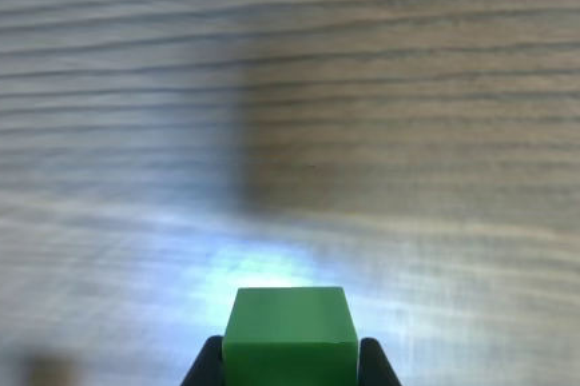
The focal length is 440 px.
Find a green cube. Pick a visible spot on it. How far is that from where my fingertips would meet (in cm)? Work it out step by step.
Where the fingertips would meet: pixel (290, 363), depth ≈ 9.9 cm
Green cube: pixel (289, 339), depth ≈ 8.5 cm
Forward = object depth - fingertip depth = 8.5 - 9.9 = -1.4 cm
Right of the fingertips ≈ 0.0 cm
Down from the fingertips ≈ -0.9 cm
Distance = sqrt(forward^2 + right^2 + down^2) = sqrt((-1.4)^2 + 0.0^2 + (-0.9)^2) = 1.7 cm
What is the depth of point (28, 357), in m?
0.20
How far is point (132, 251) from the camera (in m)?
0.19
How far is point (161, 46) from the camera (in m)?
0.18
